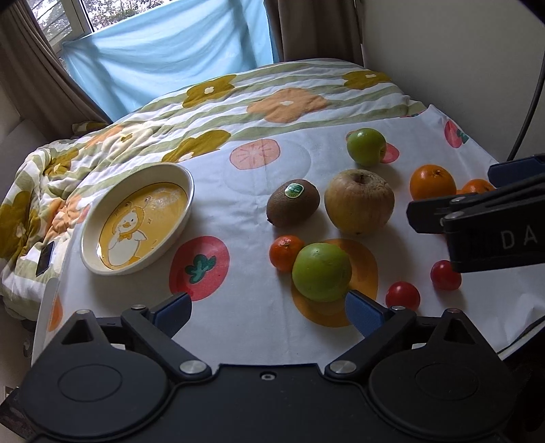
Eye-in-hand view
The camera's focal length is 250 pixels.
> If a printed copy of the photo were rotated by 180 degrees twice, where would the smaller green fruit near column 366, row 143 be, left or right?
right
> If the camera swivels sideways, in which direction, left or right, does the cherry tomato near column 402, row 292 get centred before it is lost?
right
